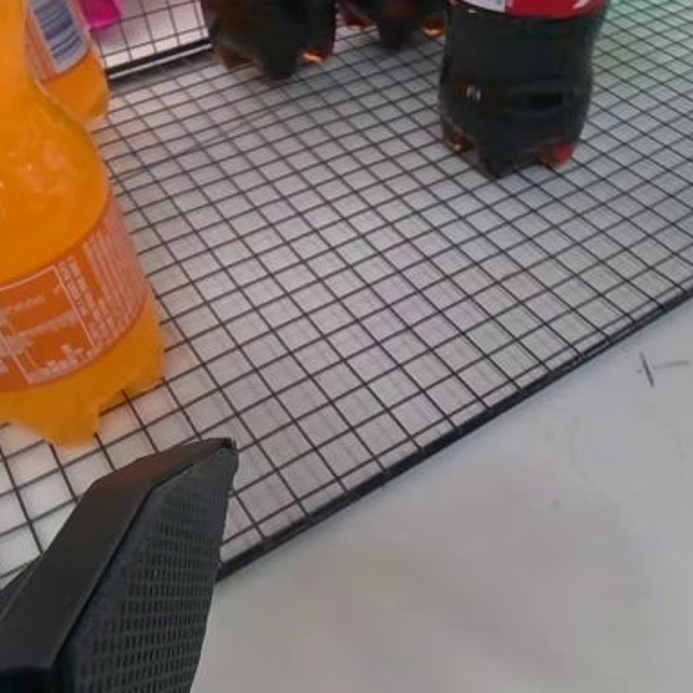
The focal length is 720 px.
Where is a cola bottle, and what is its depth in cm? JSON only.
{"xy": [268, 4], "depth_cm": 29.9}
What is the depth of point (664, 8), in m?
0.381
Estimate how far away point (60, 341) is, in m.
0.178
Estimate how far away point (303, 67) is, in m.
0.343
